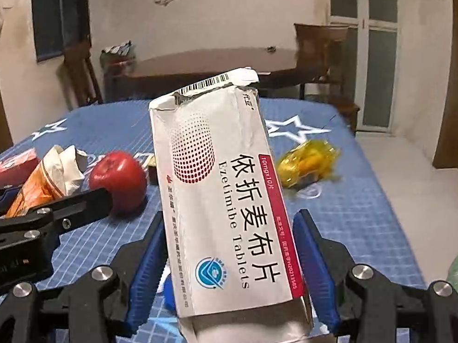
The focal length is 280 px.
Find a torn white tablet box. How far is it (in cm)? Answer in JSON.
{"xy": [226, 215], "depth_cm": 10.1}
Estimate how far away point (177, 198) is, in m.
0.108
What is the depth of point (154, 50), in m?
2.211
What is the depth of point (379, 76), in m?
2.088
